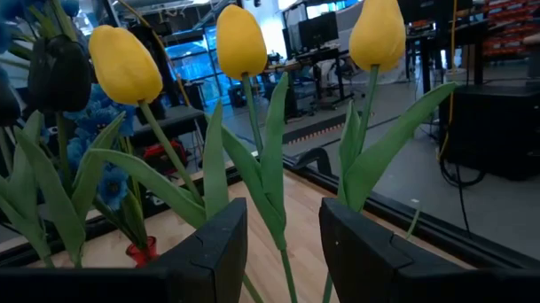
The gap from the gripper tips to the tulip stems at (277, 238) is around 3.3 in.
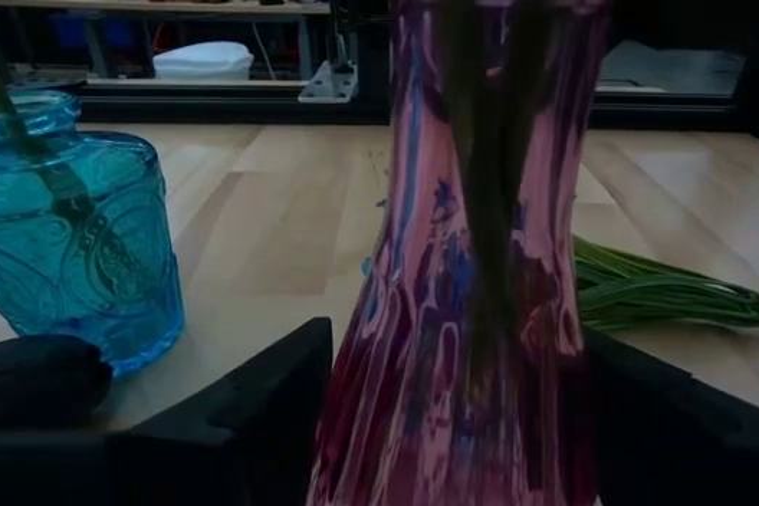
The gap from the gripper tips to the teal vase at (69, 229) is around 5.1 in.
